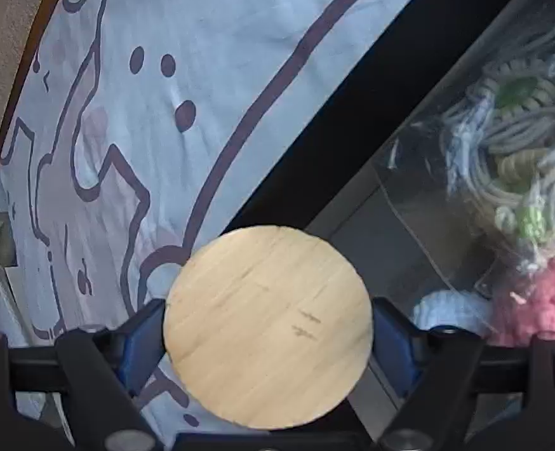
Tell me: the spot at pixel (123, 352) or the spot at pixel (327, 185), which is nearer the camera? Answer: spot at pixel (123, 352)
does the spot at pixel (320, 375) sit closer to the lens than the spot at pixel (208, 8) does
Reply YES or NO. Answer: YES
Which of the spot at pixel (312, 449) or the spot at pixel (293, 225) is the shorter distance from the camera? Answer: spot at pixel (312, 449)
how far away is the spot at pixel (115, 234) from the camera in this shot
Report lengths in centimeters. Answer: 35.0
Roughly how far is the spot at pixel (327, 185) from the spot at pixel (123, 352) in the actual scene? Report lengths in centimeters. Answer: 9.8
